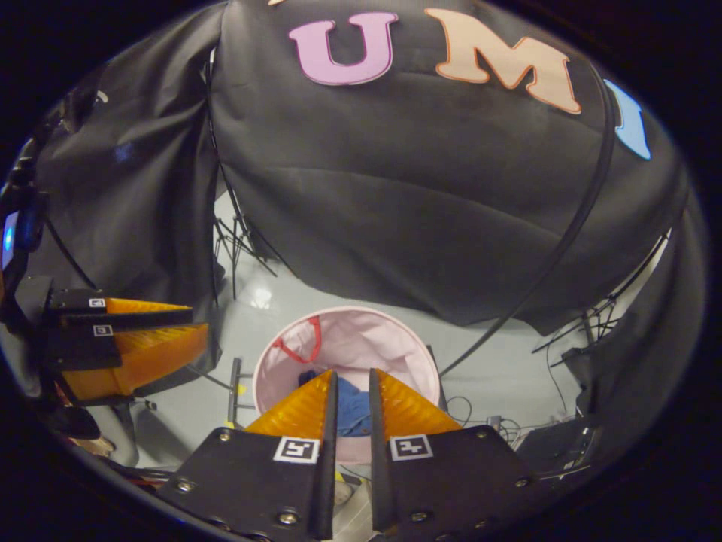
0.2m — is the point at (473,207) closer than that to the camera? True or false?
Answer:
false
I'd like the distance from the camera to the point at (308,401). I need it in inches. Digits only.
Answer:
4.0
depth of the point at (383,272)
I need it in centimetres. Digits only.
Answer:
82.6
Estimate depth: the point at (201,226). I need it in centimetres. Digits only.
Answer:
68.8
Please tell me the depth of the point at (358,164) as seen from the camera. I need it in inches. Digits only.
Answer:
21.9
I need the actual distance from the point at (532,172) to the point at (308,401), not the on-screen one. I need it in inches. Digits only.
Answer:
24.4
